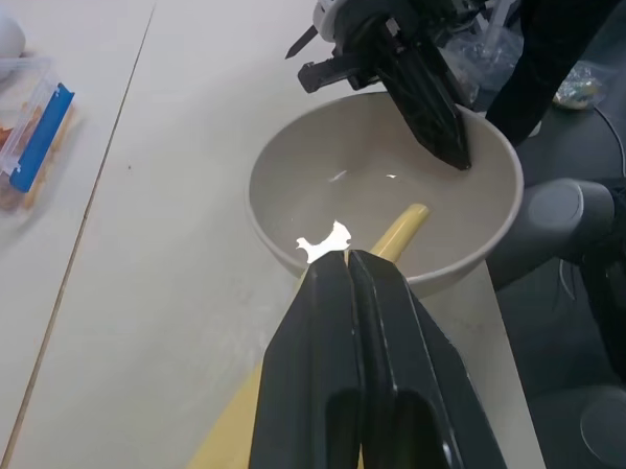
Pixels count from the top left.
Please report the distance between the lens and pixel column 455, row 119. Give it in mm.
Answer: 214
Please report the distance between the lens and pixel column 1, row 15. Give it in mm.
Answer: 502
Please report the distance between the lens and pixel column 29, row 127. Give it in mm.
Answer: 355
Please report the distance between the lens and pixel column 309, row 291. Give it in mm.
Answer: 73
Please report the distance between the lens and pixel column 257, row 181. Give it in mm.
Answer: 224
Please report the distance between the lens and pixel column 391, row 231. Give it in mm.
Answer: 156
